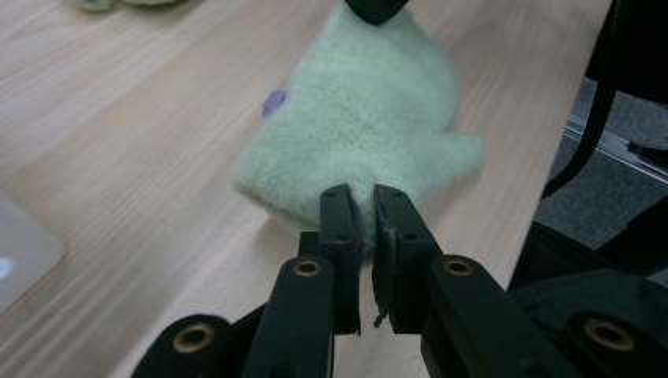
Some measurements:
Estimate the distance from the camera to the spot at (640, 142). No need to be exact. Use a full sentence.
The camera's distance to the spot at (640, 142) comes out to 1102 millimeters.
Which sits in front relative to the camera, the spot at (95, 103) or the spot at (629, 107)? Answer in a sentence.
For the spot at (95, 103) versus the spot at (629, 107), closer to the camera is the spot at (95, 103).
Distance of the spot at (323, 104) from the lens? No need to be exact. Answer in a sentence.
The camera sees the spot at (323, 104) at a depth of 108 millimeters.
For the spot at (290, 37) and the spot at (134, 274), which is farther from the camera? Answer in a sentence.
Of the spot at (290, 37) and the spot at (134, 274), the more remote from the camera is the spot at (290, 37).
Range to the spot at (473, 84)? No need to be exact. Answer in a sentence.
Seen from the camera, the spot at (473, 84) lies at a depth of 191 millimeters.
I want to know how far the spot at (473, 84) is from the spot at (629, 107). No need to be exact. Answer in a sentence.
The distance from the spot at (473, 84) to the spot at (629, 107) is 1380 millimeters.
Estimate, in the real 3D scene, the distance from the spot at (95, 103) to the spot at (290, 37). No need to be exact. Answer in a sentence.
The direct distance between the spot at (95, 103) and the spot at (290, 37) works out to 104 millimeters.
